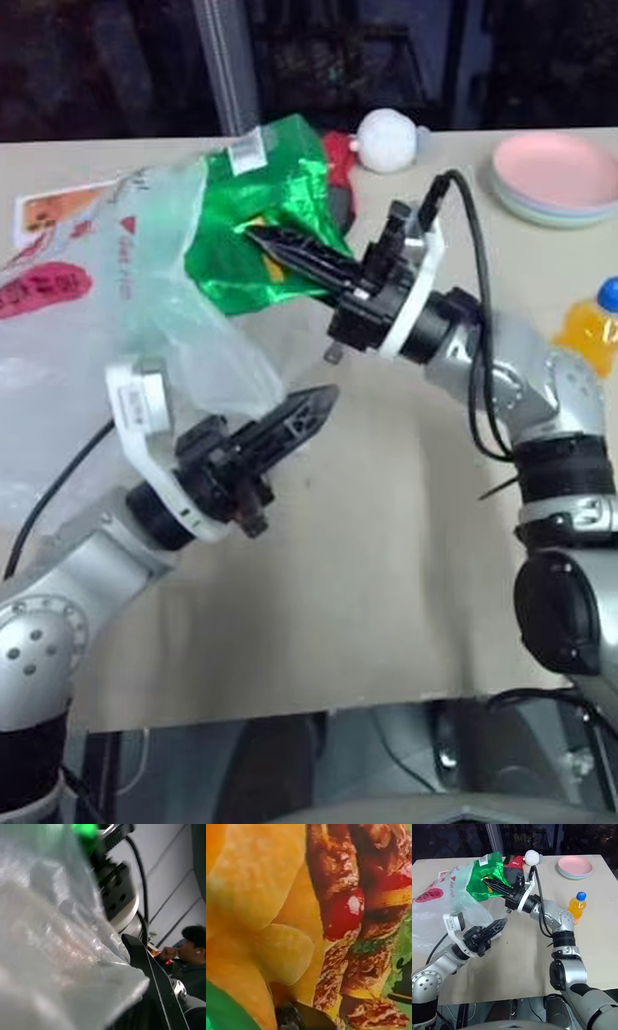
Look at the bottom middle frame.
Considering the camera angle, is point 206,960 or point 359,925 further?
point 359,925

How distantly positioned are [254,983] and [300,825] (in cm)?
3.6

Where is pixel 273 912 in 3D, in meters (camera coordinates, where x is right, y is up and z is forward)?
(-0.007, 0.003, 0.084)

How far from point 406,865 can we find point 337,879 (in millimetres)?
27

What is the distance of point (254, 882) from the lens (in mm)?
78

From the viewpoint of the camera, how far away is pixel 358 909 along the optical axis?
0.356 ft

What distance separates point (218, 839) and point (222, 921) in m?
0.016

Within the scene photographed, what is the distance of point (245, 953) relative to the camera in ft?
0.268

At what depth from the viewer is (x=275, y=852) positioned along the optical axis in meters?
0.082

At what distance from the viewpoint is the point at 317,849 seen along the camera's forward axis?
3.82 inches

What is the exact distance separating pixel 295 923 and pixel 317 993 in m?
0.023

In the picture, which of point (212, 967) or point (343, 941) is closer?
point (212, 967)

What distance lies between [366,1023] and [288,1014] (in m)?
0.046

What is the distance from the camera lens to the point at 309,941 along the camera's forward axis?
0.304ft

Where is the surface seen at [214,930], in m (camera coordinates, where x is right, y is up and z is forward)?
(-0.019, -0.001, 0.078)

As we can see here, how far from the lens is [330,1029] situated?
7.9 cm

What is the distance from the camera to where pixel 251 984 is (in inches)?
3.02

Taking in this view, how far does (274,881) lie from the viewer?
8.2 cm

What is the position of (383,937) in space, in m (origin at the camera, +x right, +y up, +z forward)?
(0.021, -0.003, 0.121)
